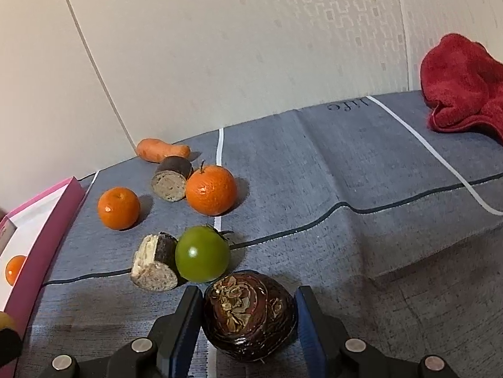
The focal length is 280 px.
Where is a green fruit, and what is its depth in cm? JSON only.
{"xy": [202, 255], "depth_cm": 15.2}
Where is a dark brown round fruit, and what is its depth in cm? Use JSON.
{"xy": [249, 313], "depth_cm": 10.6}
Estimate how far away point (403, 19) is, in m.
0.240
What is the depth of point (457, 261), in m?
0.117
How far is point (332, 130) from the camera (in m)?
0.261
